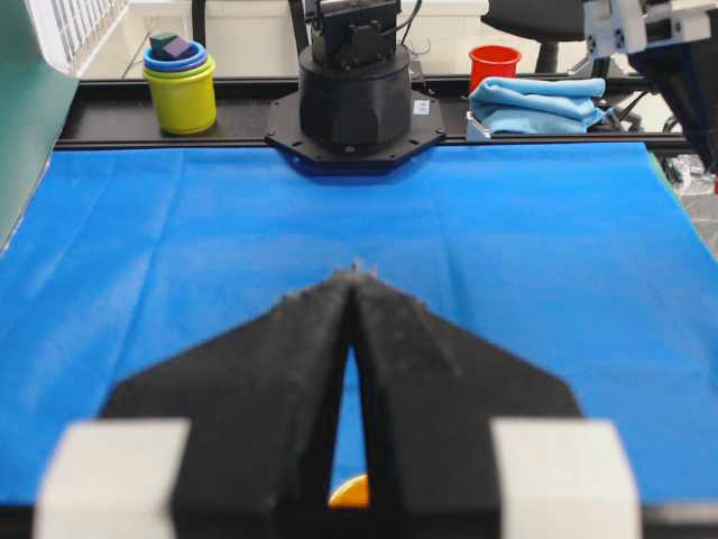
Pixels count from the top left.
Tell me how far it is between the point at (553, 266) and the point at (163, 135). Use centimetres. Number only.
44.9

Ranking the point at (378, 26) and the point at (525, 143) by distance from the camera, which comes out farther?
point at (525, 143)

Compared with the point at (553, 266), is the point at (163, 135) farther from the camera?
yes

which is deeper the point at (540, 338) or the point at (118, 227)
point at (118, 227)

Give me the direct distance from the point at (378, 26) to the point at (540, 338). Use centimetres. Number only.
31.8

